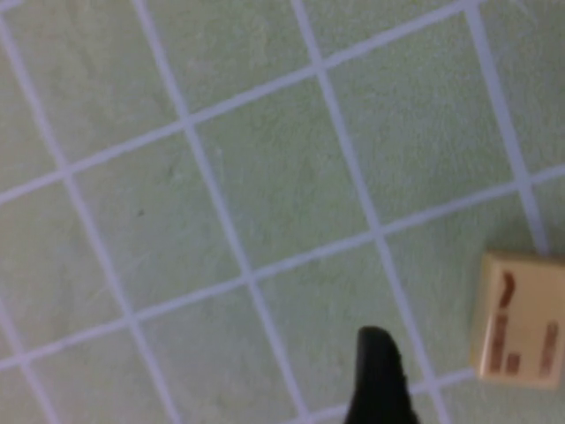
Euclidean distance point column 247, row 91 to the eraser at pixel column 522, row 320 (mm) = 96
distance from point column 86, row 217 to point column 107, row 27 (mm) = 55
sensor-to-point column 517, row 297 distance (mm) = 142
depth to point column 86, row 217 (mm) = 162
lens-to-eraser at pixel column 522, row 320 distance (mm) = 143
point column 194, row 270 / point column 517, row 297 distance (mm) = 90
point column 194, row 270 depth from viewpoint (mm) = 161
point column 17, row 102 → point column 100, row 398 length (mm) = 95
